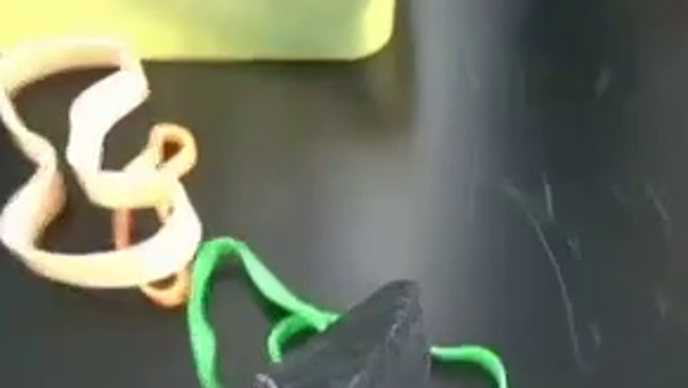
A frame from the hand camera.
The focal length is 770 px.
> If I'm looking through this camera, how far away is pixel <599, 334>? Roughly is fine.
22 centimeters
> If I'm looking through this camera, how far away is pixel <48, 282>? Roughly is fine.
26 centimeters
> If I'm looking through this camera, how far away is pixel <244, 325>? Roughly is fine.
24 centimeters
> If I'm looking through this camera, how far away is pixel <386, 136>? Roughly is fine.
29 centimeters
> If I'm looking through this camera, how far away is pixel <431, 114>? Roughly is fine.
30 centimeters
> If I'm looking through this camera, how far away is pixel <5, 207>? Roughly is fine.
29 centimeters
